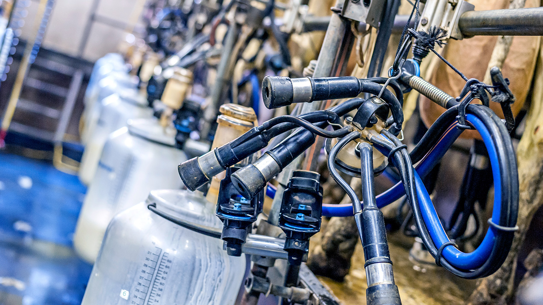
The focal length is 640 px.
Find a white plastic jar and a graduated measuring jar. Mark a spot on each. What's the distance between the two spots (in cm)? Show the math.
White plastic jar: at (126, 178), depth ≈ 181.7 cm
Graduated measuring jar: at (164, 256), depth ≈ 111.9 cm
Difference in the image plane ≈ 24.7 cm
Depth difference = 181.7 − 111.9 = 69.8 cm
Straight-line distance = √(difference in the image plane² + depth difference²) = √(24.7² + 69.8²) = 74.0 cm
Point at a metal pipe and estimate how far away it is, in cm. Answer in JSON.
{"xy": [220, 77], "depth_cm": 198.0}
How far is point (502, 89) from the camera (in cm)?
82.4
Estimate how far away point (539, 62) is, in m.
1.35
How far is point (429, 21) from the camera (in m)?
0.98
